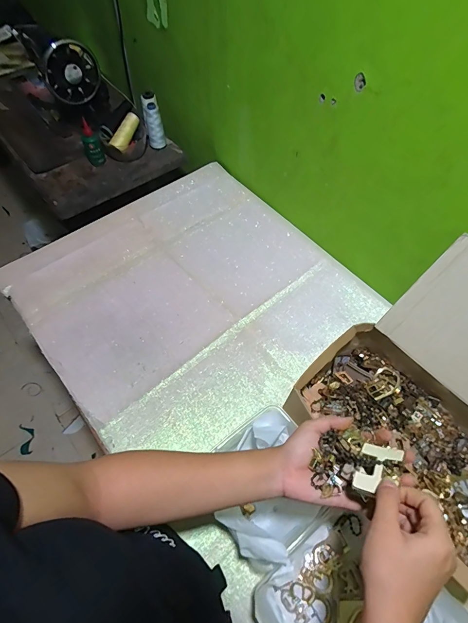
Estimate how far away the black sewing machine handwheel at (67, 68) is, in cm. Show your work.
Edge pixels: (71, 39), (71, 105)
Real size ≈ 16.5 cm
Size in the image = 105 - 39 = 66 px
Focal length ≈ 340 px
Depth = focal length · real size / size in the image = 340 · 16.5 / 66 = 85.0 cm
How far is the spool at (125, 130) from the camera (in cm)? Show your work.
Edge pixels: (137, 115), (115, 149)
Real size ≈ 10.6 cm
Size in the image = √((137 - 115)² + (149 - 115)²) = 40 px
Depth = focal length · real size / size in the image = 340 · 10.6 / 40 = 90.1 cm
